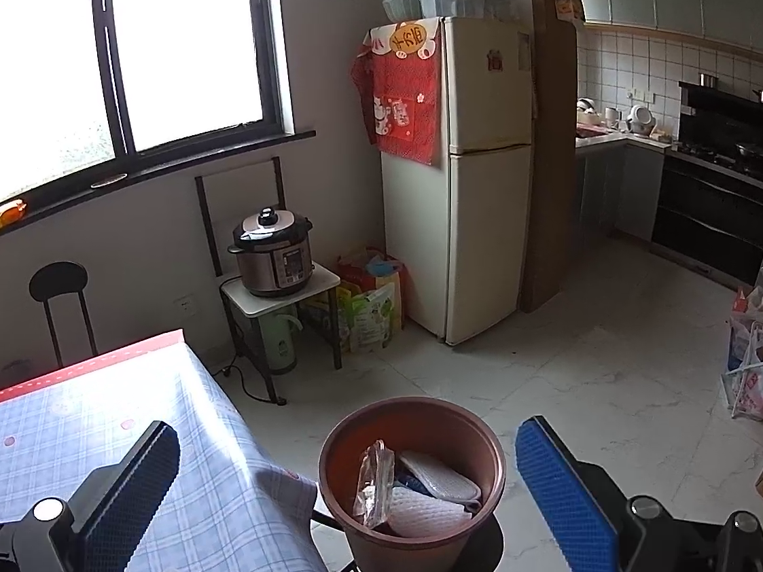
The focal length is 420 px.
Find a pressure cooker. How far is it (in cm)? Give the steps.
Location: (274, 251)
Endpoints: (268, 206), (273, 297)
Size in pixels = √((273 - 268)² + (297 - 206)²) = 91 px
True size ≈ 32.4 cm
Depth = focal length · true size / size in pixels = 420 · 32.4 / 91 = 149.5 cm
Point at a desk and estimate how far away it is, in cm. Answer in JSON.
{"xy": [28, 462], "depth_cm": 51.1}
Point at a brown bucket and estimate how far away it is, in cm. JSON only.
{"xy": [410, 503], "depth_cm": 52.2}
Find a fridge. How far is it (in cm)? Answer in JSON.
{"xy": [460, 176], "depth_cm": 141.6}
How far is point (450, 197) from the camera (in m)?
1.480
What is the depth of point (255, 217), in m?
1.481
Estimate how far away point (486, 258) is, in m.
1.680
